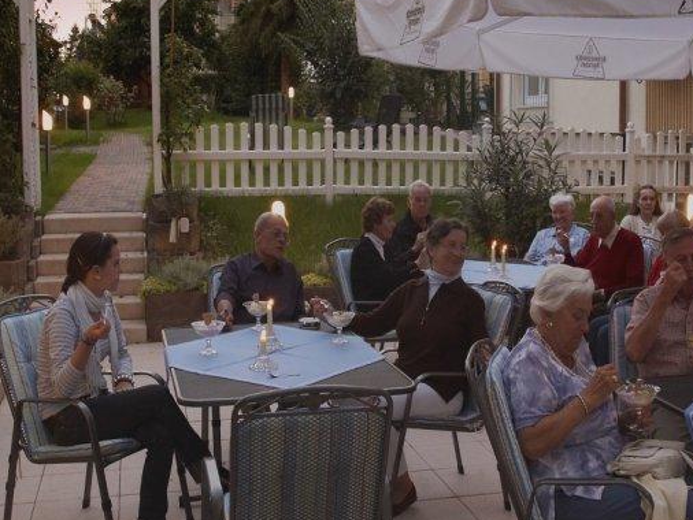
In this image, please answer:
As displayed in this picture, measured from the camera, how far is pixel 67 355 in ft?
14.4

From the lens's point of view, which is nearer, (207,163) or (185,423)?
(185,423)

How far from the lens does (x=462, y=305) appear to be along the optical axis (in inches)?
190

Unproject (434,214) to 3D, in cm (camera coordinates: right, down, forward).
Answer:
(112, -58, 1222)

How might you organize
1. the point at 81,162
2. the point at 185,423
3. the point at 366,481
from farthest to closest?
the point at 81,162 > the point at 185,423 > the point at 366,481

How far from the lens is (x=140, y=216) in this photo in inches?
433

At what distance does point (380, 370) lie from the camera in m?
4.26

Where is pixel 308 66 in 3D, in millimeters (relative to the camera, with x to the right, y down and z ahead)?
(-894, -4665, 23312)

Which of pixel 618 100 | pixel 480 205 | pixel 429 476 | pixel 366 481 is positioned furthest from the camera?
pixel 618 100

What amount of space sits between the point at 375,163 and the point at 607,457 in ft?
38.7

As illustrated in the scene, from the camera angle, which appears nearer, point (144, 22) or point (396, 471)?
point (396, 471)

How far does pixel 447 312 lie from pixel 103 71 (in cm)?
2911

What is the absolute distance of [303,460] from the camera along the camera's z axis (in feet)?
10.1

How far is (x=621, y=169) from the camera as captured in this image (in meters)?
13.0

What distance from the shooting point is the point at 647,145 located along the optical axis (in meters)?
12.9

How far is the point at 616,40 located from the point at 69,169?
11.4 m

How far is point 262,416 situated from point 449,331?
6.29ft

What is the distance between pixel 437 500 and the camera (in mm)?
5064

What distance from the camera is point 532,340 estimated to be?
343cm

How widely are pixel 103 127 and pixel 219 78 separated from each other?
5365 mm

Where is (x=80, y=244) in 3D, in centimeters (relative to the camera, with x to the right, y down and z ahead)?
(-121, -7, 447)

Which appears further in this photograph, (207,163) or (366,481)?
(207,163)

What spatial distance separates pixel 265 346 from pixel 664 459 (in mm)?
1841
